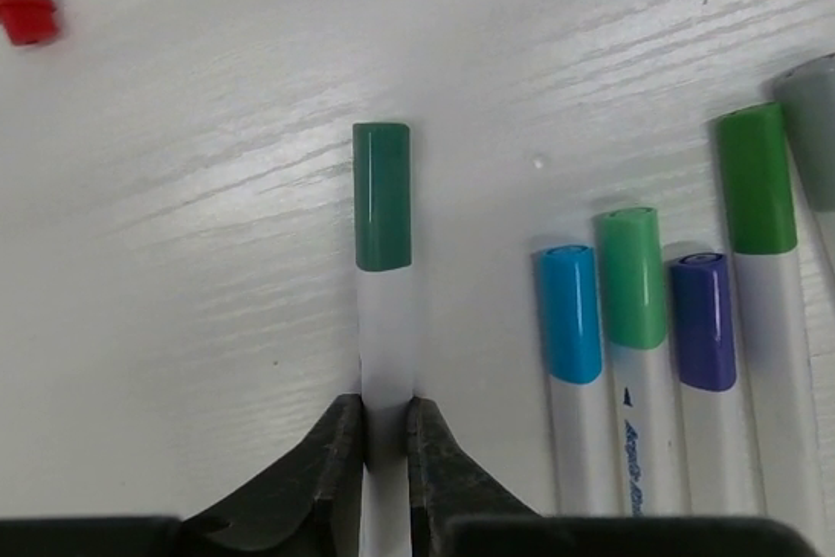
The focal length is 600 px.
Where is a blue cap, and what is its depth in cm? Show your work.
Pixel: (567, 269)
Endpoints: (565, 246), (575, 383)
Size in pixels = √((575 - 565)² + (383 - 246)²) = 137 px
Real size ≈ 3.2 cm
Distance from the camera = focal length × real size / size in pixels = 600 × 3.2 / 137 = 14.0 cm
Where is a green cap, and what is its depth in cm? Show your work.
Pixel: (753, 162)
Endpoints: (747, 108), (764, 254)
Size in pixels = √((764 - 747)² + (254 - 108)²) = 147 px
Real size ≈ 3.1 cm
Distance from the camera = focal length × real size / size in pixels = 600 × 3.1 / 147 = 12.7 cm
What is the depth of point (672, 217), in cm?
13.4
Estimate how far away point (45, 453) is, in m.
0.16
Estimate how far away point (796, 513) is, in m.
0.15
